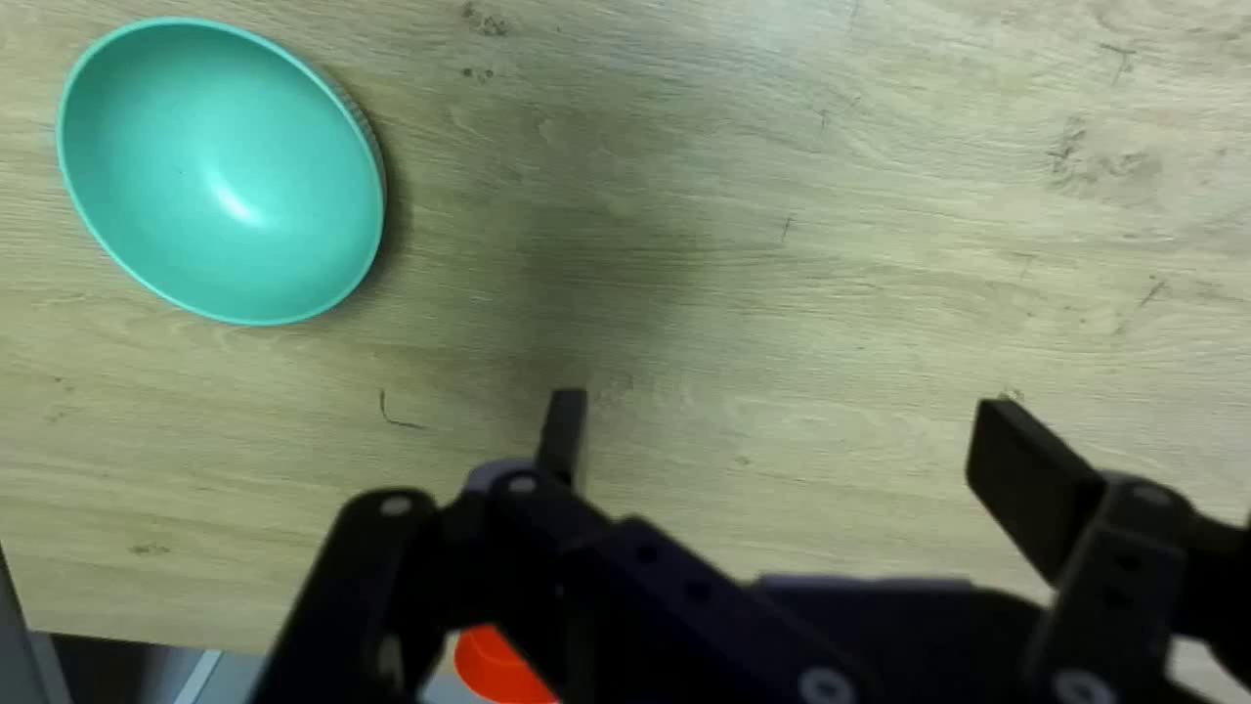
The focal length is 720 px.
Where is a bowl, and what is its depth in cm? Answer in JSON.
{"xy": [225, 176], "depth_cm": 41.2}
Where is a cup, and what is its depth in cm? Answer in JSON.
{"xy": [500, 668], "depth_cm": 43.5}
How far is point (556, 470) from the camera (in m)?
0.13
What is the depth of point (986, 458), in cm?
15.4
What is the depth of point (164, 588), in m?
0.58
